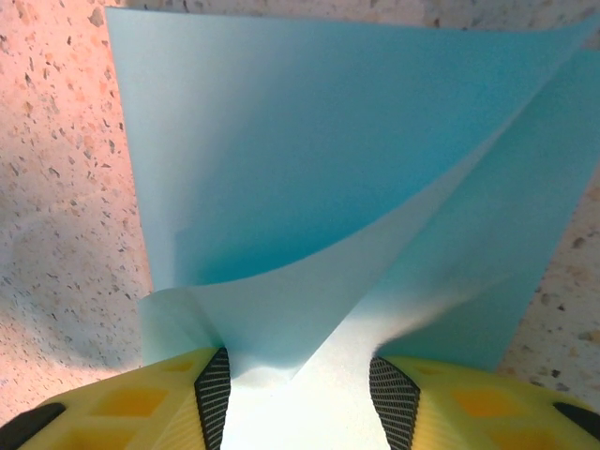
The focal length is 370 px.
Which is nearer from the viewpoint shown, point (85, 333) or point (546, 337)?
point (546, 337)

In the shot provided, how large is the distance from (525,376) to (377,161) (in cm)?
5.4

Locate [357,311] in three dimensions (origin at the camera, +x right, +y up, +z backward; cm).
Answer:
(1.3, -1.9, -8.5)

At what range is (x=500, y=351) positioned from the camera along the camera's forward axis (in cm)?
7.4

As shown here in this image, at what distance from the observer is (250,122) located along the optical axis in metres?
0.08

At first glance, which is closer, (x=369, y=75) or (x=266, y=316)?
(x=369, y=75)

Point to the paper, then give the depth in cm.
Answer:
[308,158], 7.4 cm

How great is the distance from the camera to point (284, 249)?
0.284 ft

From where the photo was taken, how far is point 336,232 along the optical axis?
0.257 ft

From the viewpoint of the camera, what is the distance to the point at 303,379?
10.4 cm

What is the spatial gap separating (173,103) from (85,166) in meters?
0.04

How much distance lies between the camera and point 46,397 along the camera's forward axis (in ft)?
0.68

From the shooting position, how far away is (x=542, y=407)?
60 mm

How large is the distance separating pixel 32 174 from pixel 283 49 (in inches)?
3.99

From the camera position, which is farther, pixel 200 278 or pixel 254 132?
pixel 200 278

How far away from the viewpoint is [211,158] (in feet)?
0.28

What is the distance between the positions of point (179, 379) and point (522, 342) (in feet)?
0.22

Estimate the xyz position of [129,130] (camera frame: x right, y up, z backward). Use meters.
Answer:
(-0.044, 0.025, -0.093)
